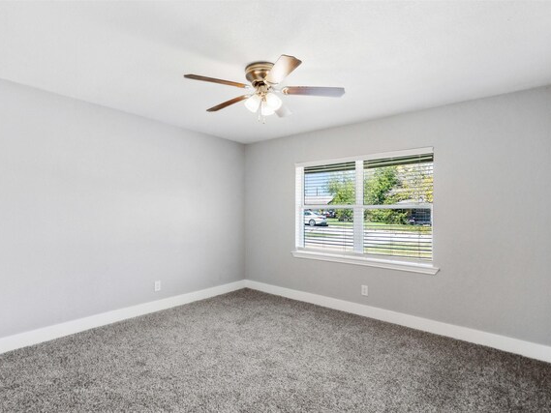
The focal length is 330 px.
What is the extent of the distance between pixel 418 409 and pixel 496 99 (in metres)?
2.75

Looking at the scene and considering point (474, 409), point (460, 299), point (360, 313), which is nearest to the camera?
point (474, 409)

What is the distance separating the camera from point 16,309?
113 inches

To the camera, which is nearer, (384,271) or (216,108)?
(216,108)

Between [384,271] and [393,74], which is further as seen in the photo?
[384,271]

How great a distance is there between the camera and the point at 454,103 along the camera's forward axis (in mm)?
3329

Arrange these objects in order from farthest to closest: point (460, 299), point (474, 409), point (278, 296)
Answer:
point (278, 296), point (460, 299), point (474, 409)

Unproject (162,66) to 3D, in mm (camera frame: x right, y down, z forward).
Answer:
(-881, -1089, 2523)

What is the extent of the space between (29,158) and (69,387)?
78.9 inches

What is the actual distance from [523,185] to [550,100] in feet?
2.44

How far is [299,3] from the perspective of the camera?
5.96 ft

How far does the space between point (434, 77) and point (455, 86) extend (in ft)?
1.02

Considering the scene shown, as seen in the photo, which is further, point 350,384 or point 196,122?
point 196,122

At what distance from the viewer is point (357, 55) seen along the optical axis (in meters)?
2.37

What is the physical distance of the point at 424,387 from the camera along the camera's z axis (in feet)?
7.91

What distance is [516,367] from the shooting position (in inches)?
108

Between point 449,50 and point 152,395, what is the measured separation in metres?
3.14

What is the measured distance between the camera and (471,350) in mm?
3009

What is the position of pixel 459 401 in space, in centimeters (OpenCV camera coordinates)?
(124, 133, 226)

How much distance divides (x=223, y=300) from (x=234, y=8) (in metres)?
3.57

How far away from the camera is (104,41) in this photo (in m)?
2.17

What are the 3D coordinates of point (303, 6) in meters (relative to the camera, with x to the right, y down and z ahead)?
(0.16, -1.12, 1.84)

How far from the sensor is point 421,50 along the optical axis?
2298mm
